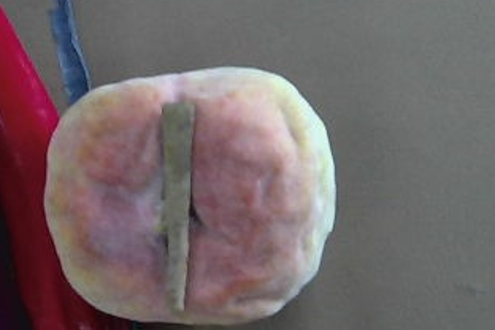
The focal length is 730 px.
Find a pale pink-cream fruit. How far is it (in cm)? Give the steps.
Location: (264, 184)
Opposite edges: (45, 195), (333, 195)
Apparent span = 333 - 45 = 288 px
Actual span ≈ 7.4 cm
Depth = focal length * actual span / apparent span = 730 * 7.4 / 288 = 18.8 cm
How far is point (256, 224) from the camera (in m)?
0.173
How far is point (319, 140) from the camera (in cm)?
18.6
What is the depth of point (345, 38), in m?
0.235
